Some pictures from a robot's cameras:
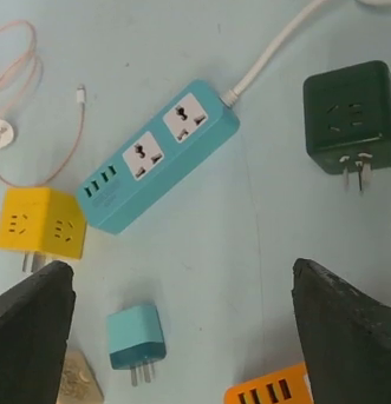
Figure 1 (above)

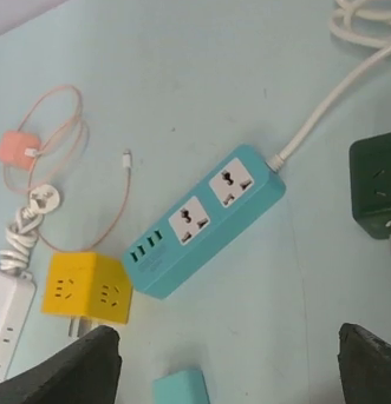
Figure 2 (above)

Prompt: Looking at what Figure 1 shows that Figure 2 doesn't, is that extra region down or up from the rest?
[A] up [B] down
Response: [B] down

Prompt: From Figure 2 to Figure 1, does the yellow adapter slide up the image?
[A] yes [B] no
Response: [A] yes

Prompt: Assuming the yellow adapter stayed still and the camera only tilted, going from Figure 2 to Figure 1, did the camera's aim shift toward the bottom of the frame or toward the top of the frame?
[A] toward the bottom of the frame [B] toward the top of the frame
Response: [A] toward the bottom of the frame

